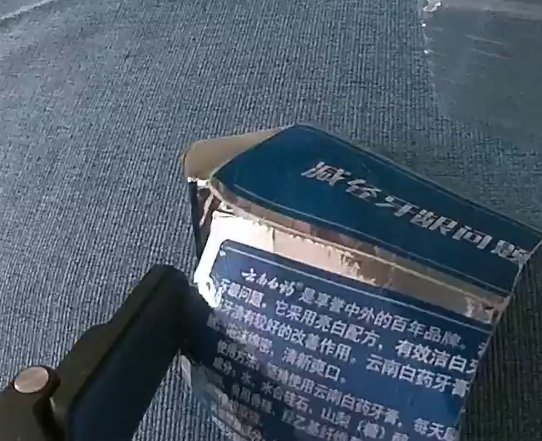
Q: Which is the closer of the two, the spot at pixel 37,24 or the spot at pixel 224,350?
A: spot at pixel 224,350
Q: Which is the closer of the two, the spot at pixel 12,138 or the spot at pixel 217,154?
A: spot at pixel 217,154
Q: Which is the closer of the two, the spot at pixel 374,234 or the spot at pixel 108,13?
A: spot at pixel 374,234
